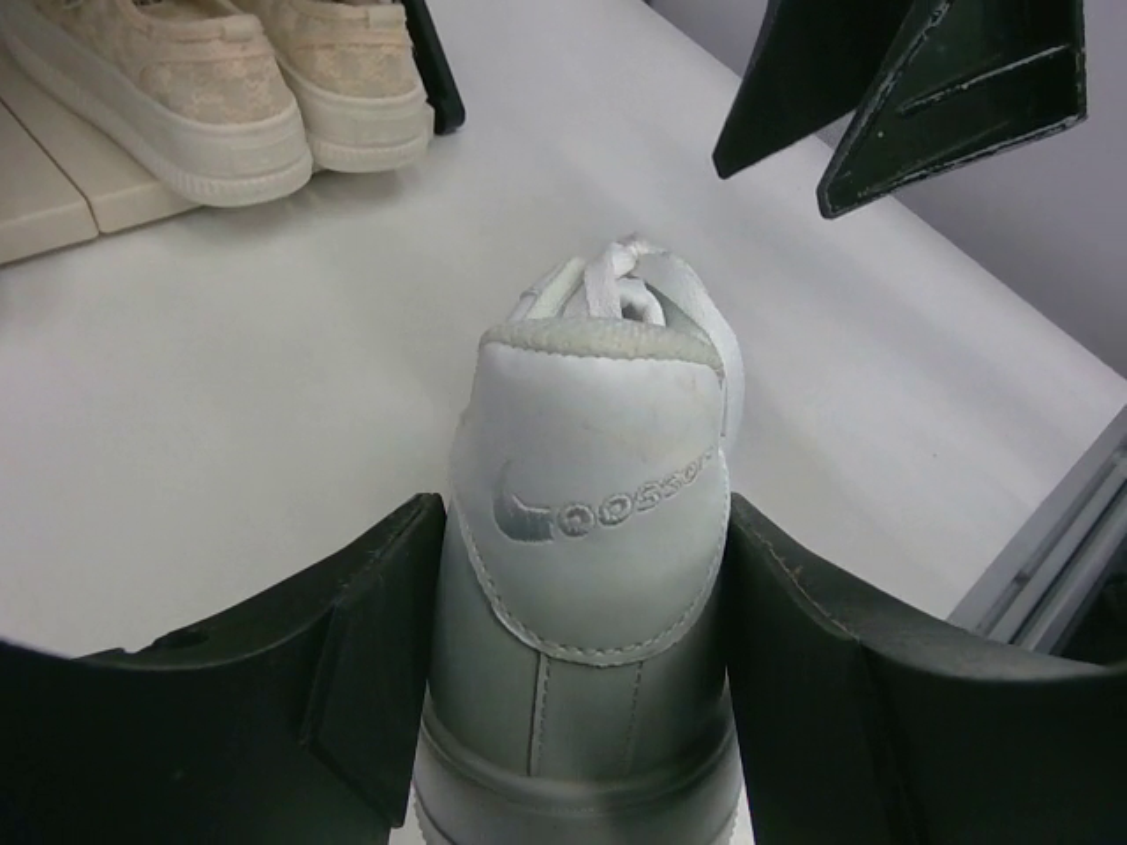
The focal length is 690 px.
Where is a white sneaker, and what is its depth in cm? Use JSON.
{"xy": [576, 720], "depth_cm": 11.5}
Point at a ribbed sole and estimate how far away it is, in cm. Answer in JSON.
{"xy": [236, 162], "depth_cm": 34.9}
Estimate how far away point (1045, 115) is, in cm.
20.6
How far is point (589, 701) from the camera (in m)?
0.114
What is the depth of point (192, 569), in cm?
28.3
